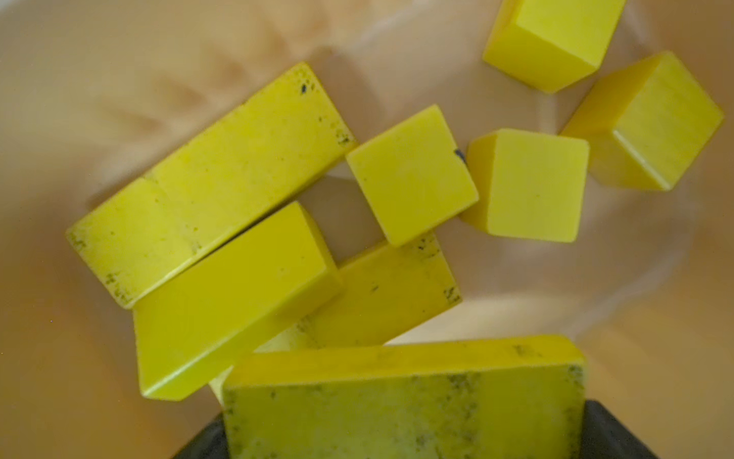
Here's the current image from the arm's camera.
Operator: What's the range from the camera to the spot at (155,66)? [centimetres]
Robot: It's roughly 9.2 cm from the lens.
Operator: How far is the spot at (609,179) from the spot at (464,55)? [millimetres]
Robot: roughly 69 mm
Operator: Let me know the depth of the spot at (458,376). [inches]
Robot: It's about 3.1 in away.
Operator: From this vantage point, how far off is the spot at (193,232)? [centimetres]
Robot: The spot at (193,232) sits about 11.9 cm away.
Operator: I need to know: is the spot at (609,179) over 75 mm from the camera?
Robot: Yes.
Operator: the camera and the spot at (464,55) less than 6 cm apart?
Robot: No.
